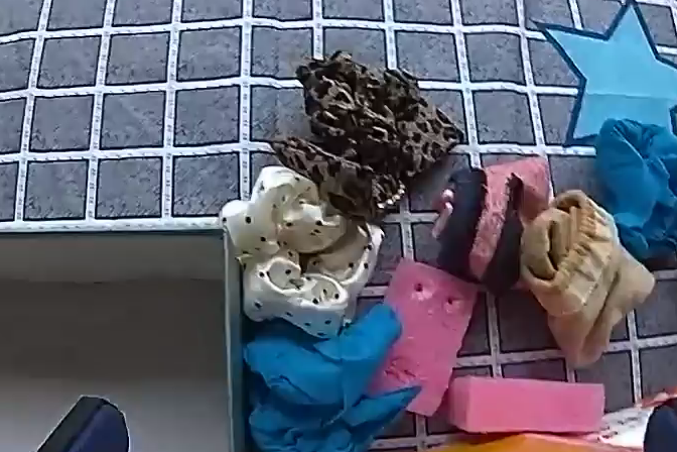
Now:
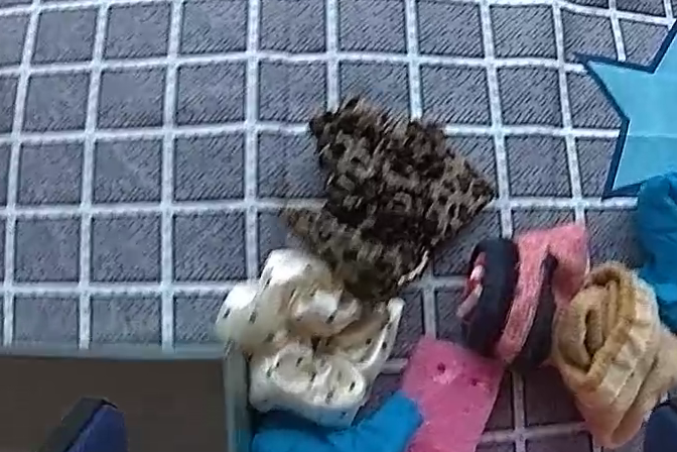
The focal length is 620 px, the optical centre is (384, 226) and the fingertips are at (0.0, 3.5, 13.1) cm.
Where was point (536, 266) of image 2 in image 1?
[501, 188]
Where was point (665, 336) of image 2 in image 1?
[626, 257]
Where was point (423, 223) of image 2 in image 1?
[400, 156]
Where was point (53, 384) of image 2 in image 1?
[60, 304]
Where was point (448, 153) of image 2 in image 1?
[421, 101]
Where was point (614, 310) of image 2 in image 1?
[575, 228]
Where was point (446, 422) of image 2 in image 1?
[425, 337]
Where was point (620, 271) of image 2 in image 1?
[580, 197]
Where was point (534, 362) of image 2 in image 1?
[506, 284]
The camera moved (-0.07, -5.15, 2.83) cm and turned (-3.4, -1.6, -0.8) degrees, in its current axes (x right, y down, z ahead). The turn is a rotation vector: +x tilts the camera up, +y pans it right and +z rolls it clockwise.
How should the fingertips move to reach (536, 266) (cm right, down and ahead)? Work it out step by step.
In image 1: (501, 188)
Lens distortion: small
With the camera's turn undone = (501, 188) rotated by (3.4, 1.6, 0.8) degrees = (520, 152)
Parallax in y = 152 − 266 = -114 px
Pixels from centre = 152 − 226 = -74 px
Depth = (focal length × move down − pixels from centre × move ahead) / parallax = (620 × (-5.15) − (-74) × 2.83) / (-114) = (-3193 − (-209.42)) / (-114) = -2983.58 / (-114) = 26.2 cm
Right of the camera = (x − centre x) × depth / focal length = (536 − 384) × 26.2 / 620 = 6.4 cm
Down from the camera = (y − centre y) × depth / focal length = (266 − 226) × 26.2 / 620 = 1.7 cm
Offset = (right, down, depth) − fingertips = (6.4, 1.7, 26.2) − (0.0, 3.5, 13.1) = (6.4, -1.8, 13.1) cm
Would the fingertips close on that exact spot? no
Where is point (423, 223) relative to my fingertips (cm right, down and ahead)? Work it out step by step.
In image 1: (400, 156)
Lens distortion: small
With the camera's turn undone = (400, 156) rotated by (3.4, 1.6, 0.8) degrees = (419, 119)
Parallax in y = 119 − 223 = -104 px
Pixels from centre = 119 − 226 = -107 px
Depth = (focal length × move down − pixels from centre × move ahead) / parallax = (620 × (-5.15) − (-107) × 2.83) / (-104) = (-3193 − (-302.81)) / (-104) = -2890.19 / (-104) = 27.8 cm
Right of the camera = (x − centre x) × depth / focal length = (423 − 384) × 27.8 / 620 = 1.7 cm
Down from the camera = (y − centre y) × depth / focal length = (223 − 226) × 27.8 / 620 = -0.1 cm
Offset = (right, down, depth) − fingertips = (1.7, -0.1, 27.8) − (0.0, 3.5, 13.1) = (1.7, -3.6, 14.7) cm
Would the fingertips close on that exact spot? no
